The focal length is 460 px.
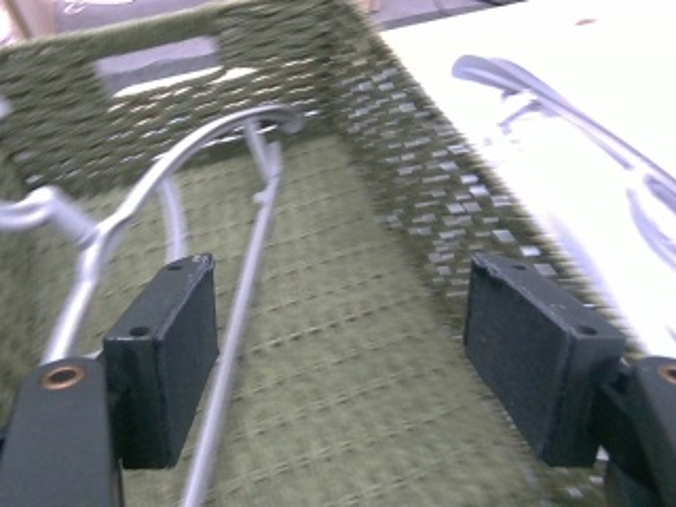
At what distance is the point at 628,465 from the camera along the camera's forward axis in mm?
65

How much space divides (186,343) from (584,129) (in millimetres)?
431

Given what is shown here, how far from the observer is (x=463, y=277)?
0.859 feet

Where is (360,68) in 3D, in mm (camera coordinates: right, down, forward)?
(15, -125, 311)

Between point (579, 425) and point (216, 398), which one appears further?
point (216, 398)

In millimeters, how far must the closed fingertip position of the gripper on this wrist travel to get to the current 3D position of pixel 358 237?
219

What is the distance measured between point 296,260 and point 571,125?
28.1 centimetres

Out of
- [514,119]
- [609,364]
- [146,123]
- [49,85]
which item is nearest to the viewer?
[609,364]

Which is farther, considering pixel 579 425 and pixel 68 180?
pixel 68 180

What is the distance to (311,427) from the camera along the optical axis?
255 mm

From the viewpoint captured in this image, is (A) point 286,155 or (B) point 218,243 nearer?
(B) point 218,243

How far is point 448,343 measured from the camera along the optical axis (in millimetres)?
287

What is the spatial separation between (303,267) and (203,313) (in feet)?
0.736

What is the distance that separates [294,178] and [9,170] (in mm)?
202

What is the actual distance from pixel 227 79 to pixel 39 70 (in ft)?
0.404

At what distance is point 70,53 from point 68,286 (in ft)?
0.493

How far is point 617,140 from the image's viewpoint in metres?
0.409

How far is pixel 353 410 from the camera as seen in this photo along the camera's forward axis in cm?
26.1

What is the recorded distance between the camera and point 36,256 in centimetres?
30.7

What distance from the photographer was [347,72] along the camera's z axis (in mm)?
332

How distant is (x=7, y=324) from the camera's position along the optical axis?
24.2 centimetres

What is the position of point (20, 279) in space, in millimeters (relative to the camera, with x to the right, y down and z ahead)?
(-201, 17, 273)

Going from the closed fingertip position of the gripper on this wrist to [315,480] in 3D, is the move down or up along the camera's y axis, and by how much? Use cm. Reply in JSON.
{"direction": "down", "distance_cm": 11.3}

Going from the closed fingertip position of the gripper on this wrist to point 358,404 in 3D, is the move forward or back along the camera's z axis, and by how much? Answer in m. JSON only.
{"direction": "forward", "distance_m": 0.150}

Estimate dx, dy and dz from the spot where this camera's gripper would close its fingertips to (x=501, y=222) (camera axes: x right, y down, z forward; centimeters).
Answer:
(7.3, -2.1, 10.4)

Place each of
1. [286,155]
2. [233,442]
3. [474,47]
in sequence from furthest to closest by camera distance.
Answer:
[474,47] → [286,155] → [233,442]

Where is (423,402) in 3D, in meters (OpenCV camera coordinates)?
(0.048, 0.085, 0.266)
